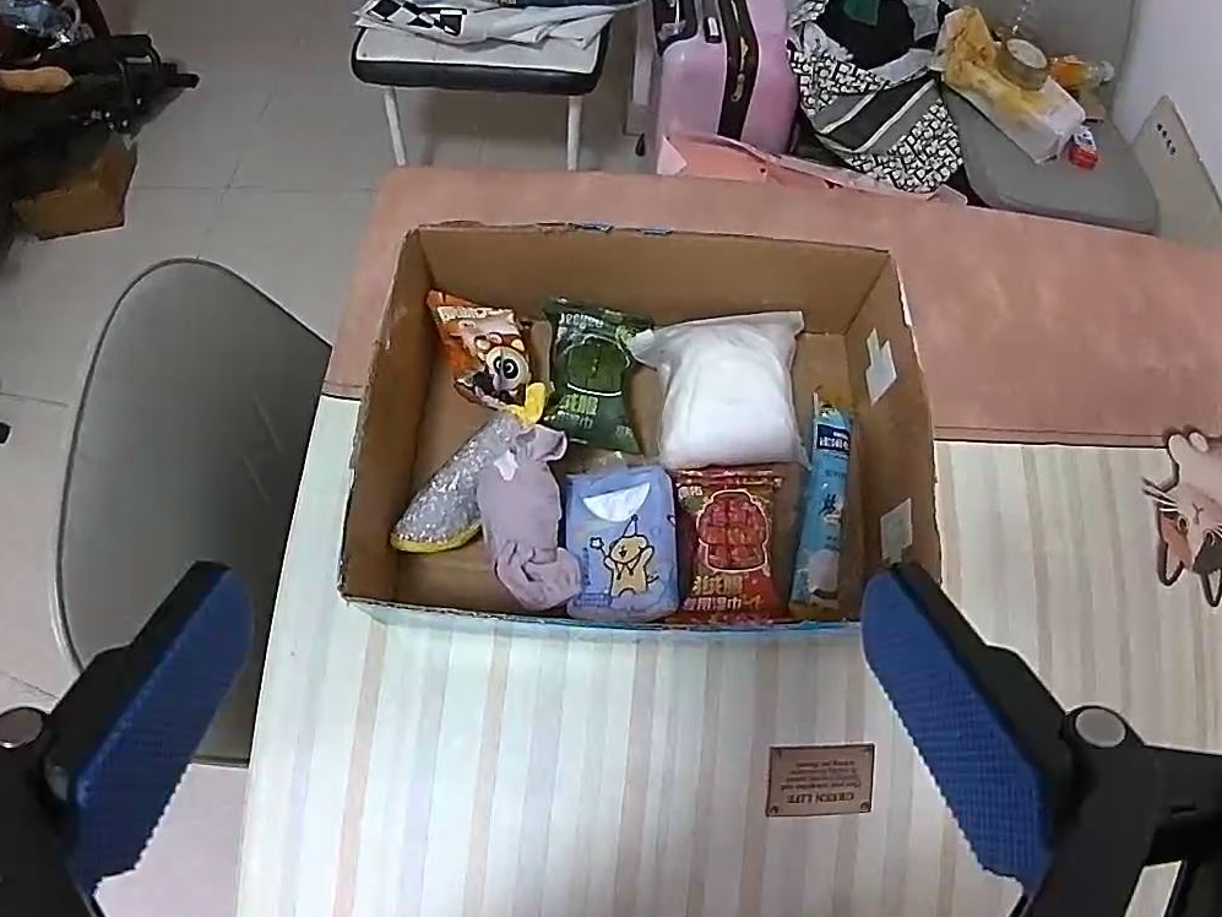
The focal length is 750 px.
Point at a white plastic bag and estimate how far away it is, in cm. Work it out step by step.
Pixel: (728, 388)
Endpoints: (716, 317), (722, 464)
Size in the image = √((722 − 716)² + (464 − 317)²) = 147 px
Physical size ≈ 10.3 cm
Depth = focal length × physical size / size in the image = 750 × 10.3 / 147 = 52.6 cm
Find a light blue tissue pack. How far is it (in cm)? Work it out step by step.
Pixel: (620, 542)
Endpoints: (618, 466), (625, 625)
Size in the image = √((625 − 618)² + (625 − 466)²) = 159 px
Physical size ≈ 10.3 cm
Depth = focal length × physical size / size in the image = 750 × 10.3 / 159 = 48.6 cm
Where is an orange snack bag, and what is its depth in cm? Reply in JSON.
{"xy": [478, 346], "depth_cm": 51.8}
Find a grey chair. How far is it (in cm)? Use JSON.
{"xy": [179, 446], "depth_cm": 49.2}
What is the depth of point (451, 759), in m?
0.436
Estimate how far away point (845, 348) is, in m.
0.567
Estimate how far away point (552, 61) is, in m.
1.180
